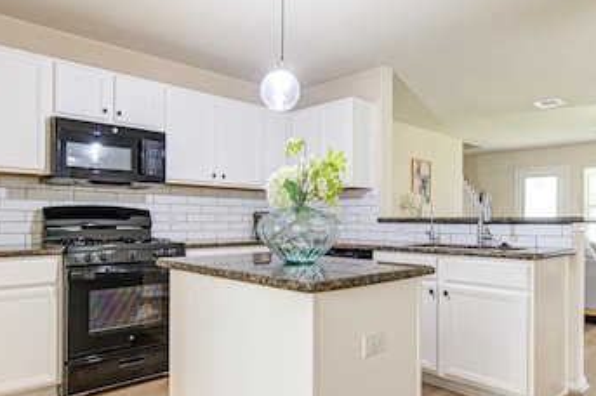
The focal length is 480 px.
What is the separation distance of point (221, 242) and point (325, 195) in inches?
95.6

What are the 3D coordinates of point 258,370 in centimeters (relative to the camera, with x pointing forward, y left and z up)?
(168, 14, -62)

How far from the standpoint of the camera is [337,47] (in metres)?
3.86

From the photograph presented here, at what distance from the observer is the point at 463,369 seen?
2912 mm

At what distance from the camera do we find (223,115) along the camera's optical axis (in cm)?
410

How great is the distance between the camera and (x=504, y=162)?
30.3ft

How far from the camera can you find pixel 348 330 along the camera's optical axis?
1601mm

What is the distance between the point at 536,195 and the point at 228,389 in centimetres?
841

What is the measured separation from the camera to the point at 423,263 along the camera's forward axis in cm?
311

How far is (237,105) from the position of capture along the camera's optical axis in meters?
4.20

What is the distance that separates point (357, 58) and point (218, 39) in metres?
1.21

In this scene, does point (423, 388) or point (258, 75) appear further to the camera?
point (258, 75)

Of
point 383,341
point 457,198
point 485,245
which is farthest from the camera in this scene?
point 457,198

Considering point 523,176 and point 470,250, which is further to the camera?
point 523,176

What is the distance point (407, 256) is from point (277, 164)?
173 centimetres

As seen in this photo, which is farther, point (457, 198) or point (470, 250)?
point (457, 198)

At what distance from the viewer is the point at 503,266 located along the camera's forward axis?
273 centimetres

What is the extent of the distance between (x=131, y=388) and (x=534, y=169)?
26.5ft

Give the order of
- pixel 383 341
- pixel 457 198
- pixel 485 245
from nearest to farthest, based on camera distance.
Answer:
pixel 383 341
pixel 485 245
pixel 457 198

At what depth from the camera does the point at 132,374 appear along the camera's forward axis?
3110 mm

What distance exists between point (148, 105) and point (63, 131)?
717 millimetres

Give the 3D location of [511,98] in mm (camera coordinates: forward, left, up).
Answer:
(5435, -2422, 1123)

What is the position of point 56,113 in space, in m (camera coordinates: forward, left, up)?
(3.14, 1.59, 0.55)
